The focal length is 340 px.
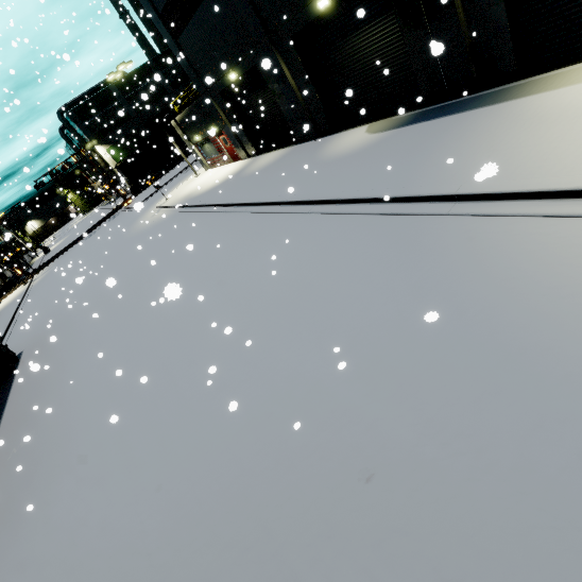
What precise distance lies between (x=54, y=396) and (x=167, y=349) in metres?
5.34

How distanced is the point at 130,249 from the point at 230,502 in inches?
884

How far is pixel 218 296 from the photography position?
10.4 m

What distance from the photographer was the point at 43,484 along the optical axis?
802 cm

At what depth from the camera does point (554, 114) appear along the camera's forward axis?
756 cm

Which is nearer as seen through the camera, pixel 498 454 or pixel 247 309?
pixel 498 454

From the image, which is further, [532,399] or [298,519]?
[298,519]

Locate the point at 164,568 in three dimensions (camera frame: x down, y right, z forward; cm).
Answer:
(394, -181, 491)

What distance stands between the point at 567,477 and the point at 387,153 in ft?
32.1

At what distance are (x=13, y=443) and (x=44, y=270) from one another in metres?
43.7

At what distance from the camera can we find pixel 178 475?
6025 millimetres

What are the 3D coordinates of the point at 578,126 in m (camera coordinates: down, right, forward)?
(-3.24, 5.64, 6.81)

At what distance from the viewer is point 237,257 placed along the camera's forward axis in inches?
471

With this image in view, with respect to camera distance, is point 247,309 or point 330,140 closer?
point 247,309

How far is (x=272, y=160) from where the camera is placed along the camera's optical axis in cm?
1899

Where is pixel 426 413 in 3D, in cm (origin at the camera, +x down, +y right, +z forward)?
(159, 175, 457)

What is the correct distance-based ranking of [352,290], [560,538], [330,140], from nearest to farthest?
1. [560,538]
2. [352,290]
3. [330,140]

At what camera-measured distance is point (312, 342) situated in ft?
22.0

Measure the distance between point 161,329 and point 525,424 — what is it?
31.8 feet

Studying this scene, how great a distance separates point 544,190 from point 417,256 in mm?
2306

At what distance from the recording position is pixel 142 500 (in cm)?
603

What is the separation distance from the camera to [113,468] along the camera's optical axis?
7.10m

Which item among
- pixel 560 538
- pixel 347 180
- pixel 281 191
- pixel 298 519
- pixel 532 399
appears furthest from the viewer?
pixel 281 191
